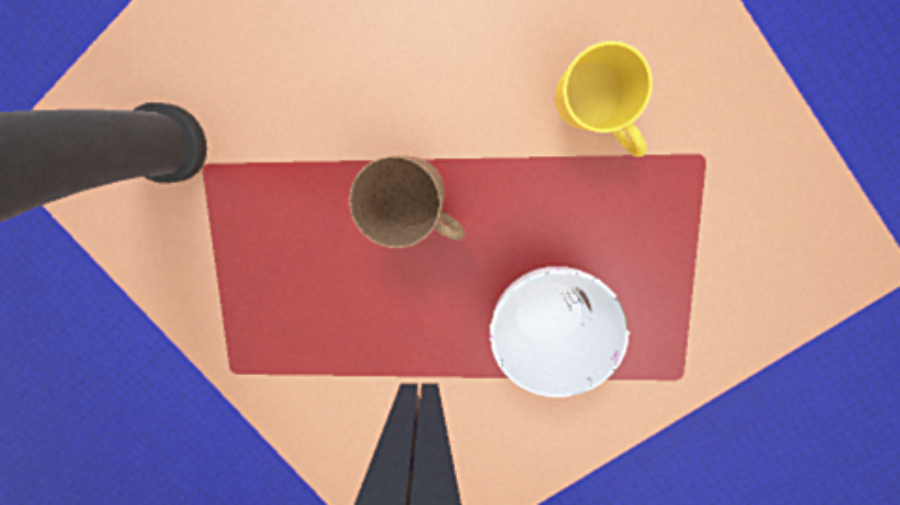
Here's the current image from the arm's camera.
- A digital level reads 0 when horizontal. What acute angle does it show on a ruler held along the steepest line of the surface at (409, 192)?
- 0 deg.
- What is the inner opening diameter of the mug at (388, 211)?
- 0.084m.
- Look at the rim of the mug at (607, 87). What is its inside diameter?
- 0.074m.
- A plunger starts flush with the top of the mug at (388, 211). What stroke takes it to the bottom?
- 0.097m.
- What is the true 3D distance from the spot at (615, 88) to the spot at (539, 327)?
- 0.277m.
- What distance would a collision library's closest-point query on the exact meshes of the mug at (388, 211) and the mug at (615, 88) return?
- 0.137m.
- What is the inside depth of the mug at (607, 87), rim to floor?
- 0.066m.
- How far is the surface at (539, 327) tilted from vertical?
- 90 deg.
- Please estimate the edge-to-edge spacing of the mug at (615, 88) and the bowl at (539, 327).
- 0.127m.
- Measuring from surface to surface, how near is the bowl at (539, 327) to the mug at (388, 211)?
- 0.072m.
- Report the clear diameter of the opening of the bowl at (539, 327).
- 0.136m.
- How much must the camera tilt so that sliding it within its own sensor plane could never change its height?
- 14 deg.
